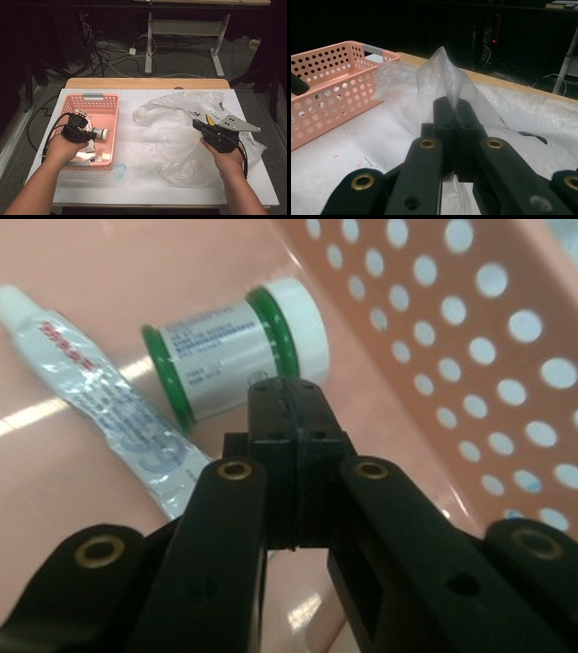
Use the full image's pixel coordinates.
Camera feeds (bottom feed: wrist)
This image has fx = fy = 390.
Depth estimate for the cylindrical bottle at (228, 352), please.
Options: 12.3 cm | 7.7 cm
12.3 cm
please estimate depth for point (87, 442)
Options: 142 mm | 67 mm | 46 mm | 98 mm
142 mm
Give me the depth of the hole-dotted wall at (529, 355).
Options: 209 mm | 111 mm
111 mm
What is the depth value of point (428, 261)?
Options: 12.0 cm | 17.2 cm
12.0 cm
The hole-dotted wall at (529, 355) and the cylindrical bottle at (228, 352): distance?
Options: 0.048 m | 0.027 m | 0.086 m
0.086 m
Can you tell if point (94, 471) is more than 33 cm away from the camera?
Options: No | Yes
No
